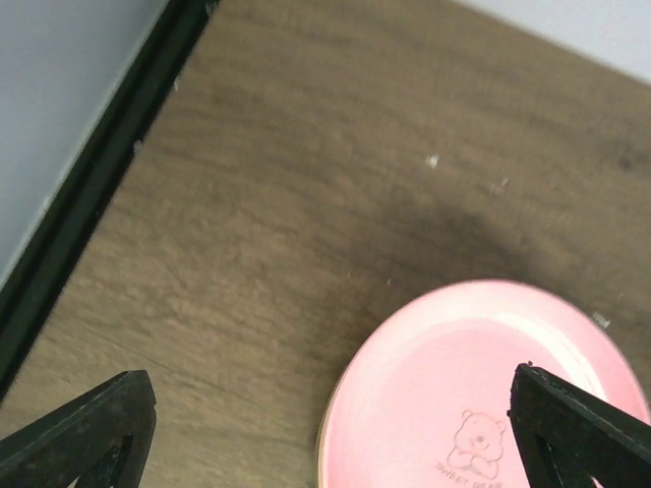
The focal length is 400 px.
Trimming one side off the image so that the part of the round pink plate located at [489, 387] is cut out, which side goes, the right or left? Right.
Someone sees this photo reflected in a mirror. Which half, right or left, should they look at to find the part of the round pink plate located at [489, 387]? Left.
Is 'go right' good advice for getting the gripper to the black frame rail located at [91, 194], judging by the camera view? No.
